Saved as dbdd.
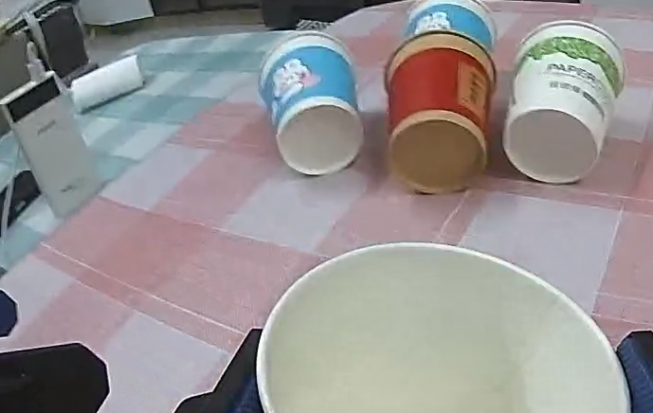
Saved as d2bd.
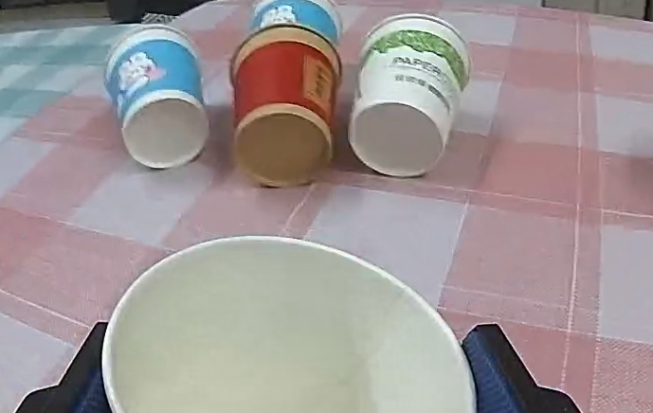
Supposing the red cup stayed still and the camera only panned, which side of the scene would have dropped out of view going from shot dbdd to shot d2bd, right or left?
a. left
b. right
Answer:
a
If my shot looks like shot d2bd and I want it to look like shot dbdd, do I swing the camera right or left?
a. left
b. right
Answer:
a
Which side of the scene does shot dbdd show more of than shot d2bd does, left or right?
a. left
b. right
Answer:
a
